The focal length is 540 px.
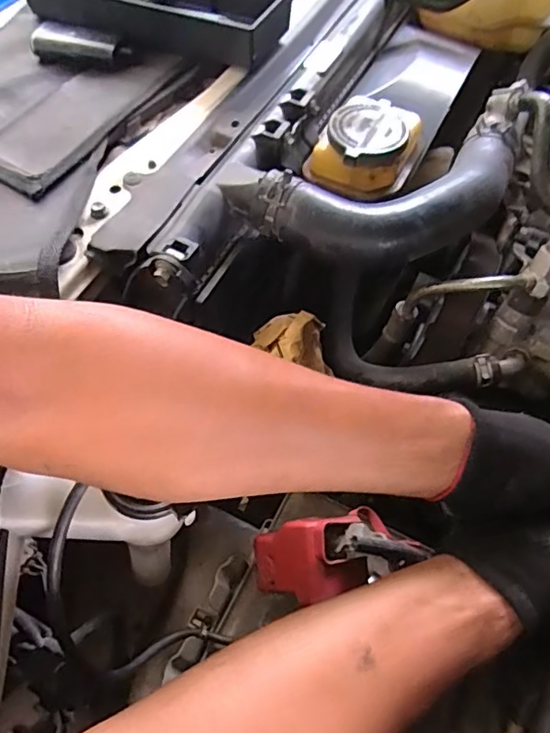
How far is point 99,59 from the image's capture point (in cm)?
52.4

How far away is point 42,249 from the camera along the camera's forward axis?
375 mm

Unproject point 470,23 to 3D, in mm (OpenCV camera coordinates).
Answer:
(220, -386, 603)

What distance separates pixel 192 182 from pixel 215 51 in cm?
17.5

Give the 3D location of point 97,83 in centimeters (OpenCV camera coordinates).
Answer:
(-16.9, -27.0, 51.2)

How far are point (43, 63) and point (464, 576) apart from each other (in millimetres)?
579

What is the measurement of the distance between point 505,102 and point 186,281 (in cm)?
32.9

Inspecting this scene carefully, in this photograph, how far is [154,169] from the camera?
0.449m

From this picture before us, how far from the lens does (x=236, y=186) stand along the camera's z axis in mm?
415

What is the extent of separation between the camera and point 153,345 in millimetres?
250

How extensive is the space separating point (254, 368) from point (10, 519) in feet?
0.510

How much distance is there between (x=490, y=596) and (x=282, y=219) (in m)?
0.289

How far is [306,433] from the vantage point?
0.286m

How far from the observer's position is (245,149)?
0.450 meters

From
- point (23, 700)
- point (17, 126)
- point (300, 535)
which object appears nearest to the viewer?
point (23, 700)

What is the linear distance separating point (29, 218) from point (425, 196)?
306 mm

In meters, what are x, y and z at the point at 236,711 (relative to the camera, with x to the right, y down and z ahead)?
(-0.017, 0.155, 0.243)

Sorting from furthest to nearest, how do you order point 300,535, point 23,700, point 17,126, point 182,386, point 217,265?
point 17,126
point 217,265
point 300,535
point 23,700
point 182,386

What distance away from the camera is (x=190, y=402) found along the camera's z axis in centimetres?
25.8

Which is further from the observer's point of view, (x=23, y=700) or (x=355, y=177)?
(x=355, y=177)

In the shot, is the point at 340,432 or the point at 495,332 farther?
the point at 495,332

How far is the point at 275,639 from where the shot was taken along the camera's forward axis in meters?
0.278
